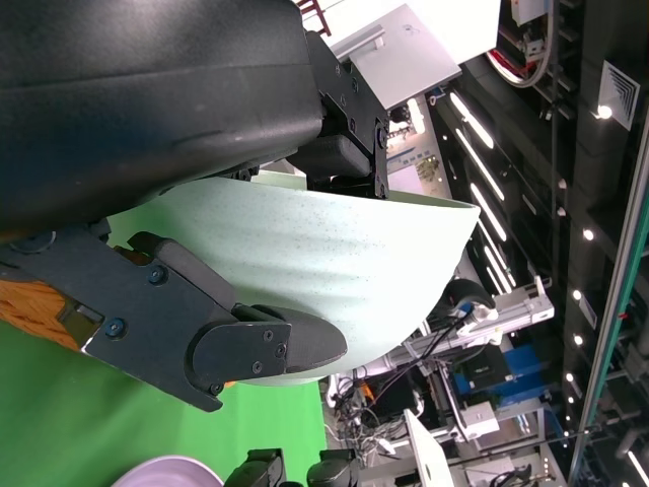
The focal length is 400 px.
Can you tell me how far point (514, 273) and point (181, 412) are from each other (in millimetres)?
7041

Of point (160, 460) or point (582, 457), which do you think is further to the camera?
point (582, 457)

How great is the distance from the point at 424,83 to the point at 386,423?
2.699m

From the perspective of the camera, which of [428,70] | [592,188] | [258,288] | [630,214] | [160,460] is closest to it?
[258,288]

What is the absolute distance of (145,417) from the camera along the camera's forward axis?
0.328 meters

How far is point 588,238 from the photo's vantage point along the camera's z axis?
519.4 cm

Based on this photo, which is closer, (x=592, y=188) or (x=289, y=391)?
(x=289, y=391)

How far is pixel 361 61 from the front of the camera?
1371 mm

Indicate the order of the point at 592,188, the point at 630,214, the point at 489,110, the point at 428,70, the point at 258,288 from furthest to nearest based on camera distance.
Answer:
1. the point at 489,110
2. the point at 592,188
3. the point at 630,214
4. the point at 428,70
5. the point at 258,288

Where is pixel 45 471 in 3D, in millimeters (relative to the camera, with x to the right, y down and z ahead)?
(-176, 140, 242)

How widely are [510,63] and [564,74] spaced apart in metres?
0.956

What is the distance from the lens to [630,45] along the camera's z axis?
3.540 metres

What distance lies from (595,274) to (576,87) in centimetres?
263.4

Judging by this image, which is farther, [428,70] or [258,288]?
[428,70]

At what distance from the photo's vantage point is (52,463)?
0.248 metres

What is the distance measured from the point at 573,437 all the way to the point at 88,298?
8.110 metres

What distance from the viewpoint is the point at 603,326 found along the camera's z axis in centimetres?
538.3

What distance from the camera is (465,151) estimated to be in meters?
6.347

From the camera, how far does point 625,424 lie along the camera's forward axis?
5.967 m

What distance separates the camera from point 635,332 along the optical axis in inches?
207.42

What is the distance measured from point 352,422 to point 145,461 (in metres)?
2.672

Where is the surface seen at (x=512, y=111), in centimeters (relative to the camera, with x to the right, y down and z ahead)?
(257.0, -188.1, 554.6)

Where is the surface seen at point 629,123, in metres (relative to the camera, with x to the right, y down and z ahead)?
(2.818, -1.144, 3.686)
